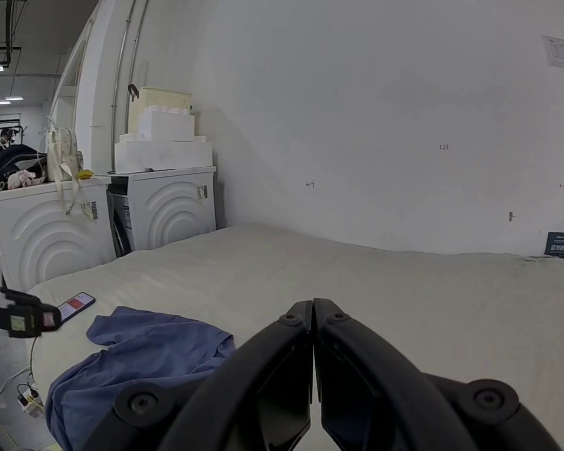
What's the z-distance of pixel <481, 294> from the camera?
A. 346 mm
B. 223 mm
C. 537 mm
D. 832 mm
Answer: C
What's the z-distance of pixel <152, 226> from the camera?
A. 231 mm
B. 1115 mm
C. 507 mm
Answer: B
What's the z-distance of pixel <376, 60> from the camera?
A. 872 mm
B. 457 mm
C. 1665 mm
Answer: A
